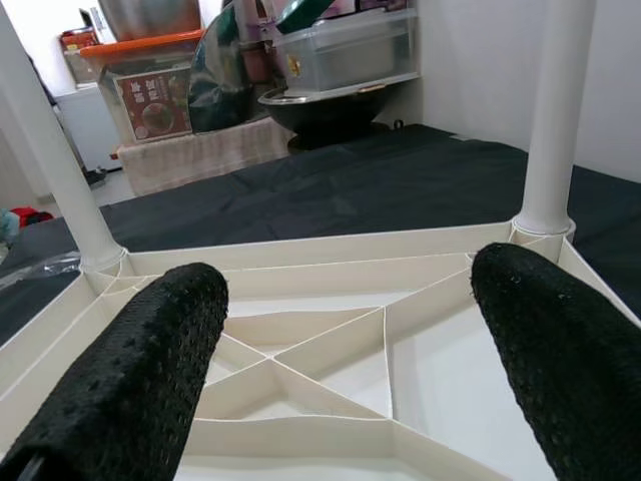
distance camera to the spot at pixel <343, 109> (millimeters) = 889
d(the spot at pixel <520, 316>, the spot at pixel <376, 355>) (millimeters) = 218
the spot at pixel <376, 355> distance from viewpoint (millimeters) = 289
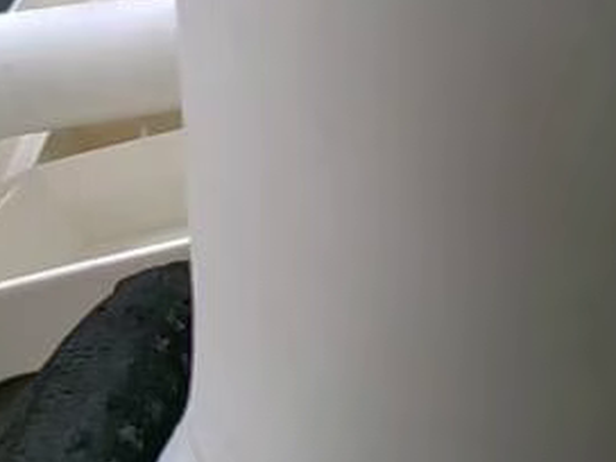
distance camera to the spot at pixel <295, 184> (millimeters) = 56
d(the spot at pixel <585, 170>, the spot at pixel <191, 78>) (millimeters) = 28
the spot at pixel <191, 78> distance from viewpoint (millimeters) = 63
